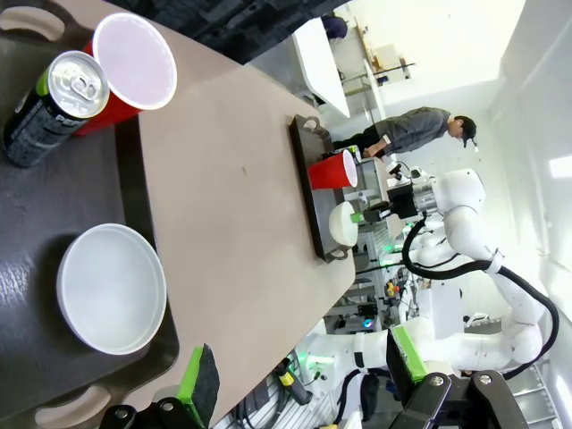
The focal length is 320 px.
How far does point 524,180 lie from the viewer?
10.289 feet

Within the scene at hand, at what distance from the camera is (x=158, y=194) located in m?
0.397

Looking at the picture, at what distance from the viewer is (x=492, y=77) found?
3158 mm

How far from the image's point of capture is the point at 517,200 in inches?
130.62

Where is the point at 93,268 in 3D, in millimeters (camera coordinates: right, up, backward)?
(-182, -46, -280)

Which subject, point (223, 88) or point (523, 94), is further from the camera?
point (523, 94)

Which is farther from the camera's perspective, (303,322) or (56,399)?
(303,322)

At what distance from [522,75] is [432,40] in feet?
3.890

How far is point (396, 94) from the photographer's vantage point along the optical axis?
367.5 cm

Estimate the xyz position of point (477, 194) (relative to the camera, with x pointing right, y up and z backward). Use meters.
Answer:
(0.452, 0.062, -0.643)

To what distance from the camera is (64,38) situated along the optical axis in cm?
26.5

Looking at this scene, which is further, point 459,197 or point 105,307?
point 459,197

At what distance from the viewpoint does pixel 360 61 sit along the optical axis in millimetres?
3411

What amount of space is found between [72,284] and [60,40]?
26.4cm

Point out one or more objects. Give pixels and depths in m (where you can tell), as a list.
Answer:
- red cup [125, 71]
- white bowl [111, 288]: 0.295 m
- can [52, 107]: 0.177 m

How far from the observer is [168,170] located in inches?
16.76

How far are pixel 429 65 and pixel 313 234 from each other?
368.2cm

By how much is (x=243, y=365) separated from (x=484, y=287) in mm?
4252
